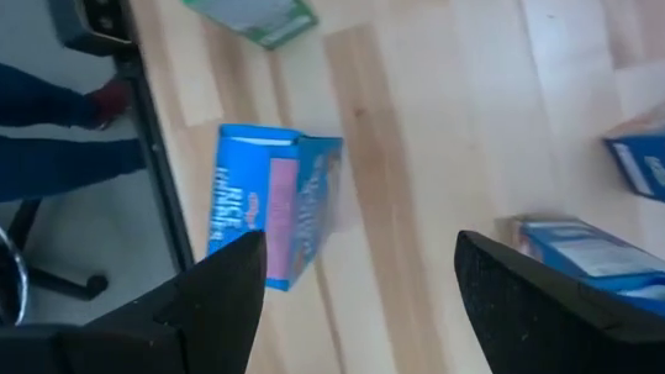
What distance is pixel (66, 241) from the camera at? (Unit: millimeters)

about 1352 millimeters

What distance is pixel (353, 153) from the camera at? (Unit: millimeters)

about 288 millimeters

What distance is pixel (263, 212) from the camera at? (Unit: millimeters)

about 168 millimeters

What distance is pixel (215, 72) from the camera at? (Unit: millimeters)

about 300 millimeters

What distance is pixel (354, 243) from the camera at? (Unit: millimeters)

about 295 millimeters

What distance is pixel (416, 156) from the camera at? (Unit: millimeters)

about 279 millimeters

